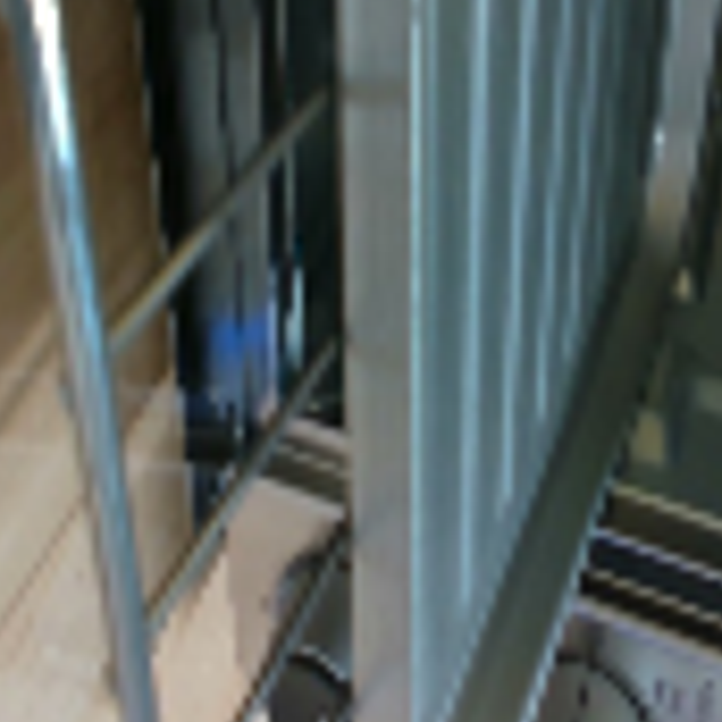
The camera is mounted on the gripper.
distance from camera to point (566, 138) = 20.4 centimeters
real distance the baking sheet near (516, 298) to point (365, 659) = 6.1 centimeters
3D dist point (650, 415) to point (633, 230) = 4.3 centimeters
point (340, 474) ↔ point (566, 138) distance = 9.9 centimeters
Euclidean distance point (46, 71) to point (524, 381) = 13.8 centimeters
